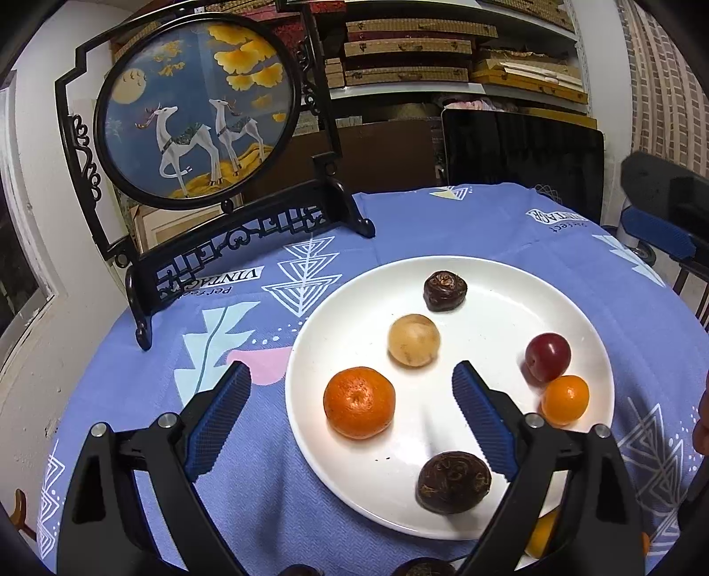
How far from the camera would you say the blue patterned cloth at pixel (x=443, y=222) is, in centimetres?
42.5
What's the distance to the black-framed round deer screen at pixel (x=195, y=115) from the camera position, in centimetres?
26.6
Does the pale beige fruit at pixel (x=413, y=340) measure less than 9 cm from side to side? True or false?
True
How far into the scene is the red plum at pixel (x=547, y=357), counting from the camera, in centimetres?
15.6
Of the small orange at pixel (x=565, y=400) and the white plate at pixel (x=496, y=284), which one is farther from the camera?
white plate
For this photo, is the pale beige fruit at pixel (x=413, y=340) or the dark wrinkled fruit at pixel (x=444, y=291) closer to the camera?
pale beige fruit
